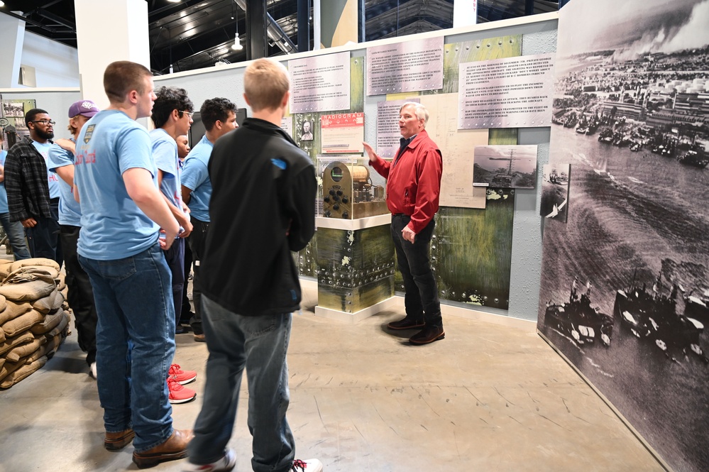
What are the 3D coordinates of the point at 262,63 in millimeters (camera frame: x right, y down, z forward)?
(-310, -584, 1539)

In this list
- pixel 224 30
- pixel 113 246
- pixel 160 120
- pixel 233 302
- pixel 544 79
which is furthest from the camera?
pixel 224 30

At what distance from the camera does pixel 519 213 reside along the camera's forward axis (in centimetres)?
380

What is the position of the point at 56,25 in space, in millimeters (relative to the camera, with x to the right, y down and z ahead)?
(-7916, -5579, 12078)

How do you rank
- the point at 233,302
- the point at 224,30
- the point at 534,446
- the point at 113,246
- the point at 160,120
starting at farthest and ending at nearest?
the point at 224,30, the point at 160,120, the point at 534,446, the point at 113,246, the point at 233,302

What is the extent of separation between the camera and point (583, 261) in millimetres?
2941

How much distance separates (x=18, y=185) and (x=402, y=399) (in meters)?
3.70

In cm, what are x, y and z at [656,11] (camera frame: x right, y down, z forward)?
(147, -109, 222)

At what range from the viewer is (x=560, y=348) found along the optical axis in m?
3.31

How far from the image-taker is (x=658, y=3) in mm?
2201

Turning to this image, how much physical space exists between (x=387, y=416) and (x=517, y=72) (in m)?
2.83

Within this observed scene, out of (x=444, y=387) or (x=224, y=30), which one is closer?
(x=444, y=387)

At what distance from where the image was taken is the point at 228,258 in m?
1.51

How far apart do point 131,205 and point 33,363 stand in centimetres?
193

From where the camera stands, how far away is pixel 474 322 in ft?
13.2

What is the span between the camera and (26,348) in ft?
9.58

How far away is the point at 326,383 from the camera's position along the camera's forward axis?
2.88 meters

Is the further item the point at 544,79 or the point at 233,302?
the point at 544,79

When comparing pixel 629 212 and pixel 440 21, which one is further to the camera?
pixel 440 21

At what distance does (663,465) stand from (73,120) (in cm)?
370

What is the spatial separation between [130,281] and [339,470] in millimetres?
1226

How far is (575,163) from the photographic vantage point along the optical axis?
307cm

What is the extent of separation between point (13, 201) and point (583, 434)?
460cm
